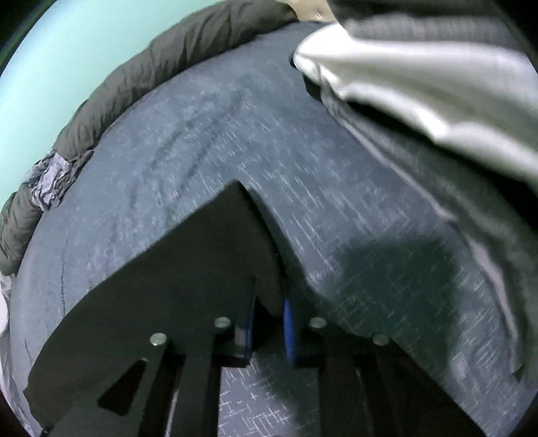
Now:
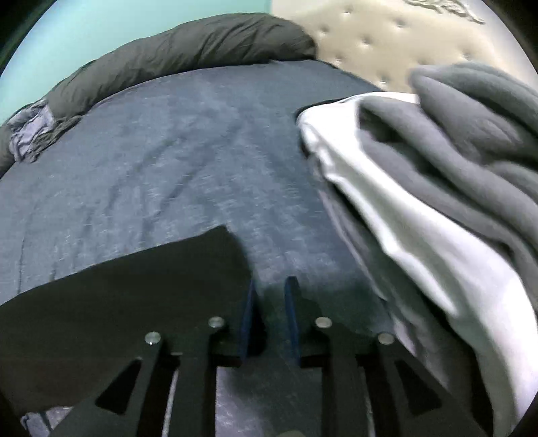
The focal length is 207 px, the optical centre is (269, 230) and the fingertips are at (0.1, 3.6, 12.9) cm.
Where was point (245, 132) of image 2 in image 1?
[249, 97]
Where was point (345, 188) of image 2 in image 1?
[360, 93]
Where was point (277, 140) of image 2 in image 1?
[283, 93]
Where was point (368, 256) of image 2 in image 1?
[418, 167]
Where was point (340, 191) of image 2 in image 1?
[358, 104]
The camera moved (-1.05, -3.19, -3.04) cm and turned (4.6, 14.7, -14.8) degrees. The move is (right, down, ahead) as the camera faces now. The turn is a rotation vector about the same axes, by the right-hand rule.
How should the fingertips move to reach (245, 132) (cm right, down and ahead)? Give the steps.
Same point in image 1: (249, 97)
Lens distortion: too large to triangulate
Depth ≈ 29.7 cm
Right of the camera ≈ -3.7 cm
Down from the camera ≈ -15.3 cm
From the fingertips = (right, down, depth) - fingertips = (-3.7, -15.3, 29.7) - (0.1, 3.6, 12.9) = (-3.8, -18.9, 16.8) cm
Is that point where the fingertips would close? no
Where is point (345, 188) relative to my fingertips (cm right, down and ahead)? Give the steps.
Same point in image 1: (360, 93)
Lens distortion: too large to triangulate
Depth ≈ 15.4 cm
Right of the camera ≈ 6.1 cm
Down from the camera ≈ -3.4 cm
From the fingertips = (right, down, depth) - fingertips = (6.1, -3.4, 15.4) - (0.1, 3.6, 12.9) = (6.0, -7.0, 2.5) cm
Is that point where the fingertips would close? no
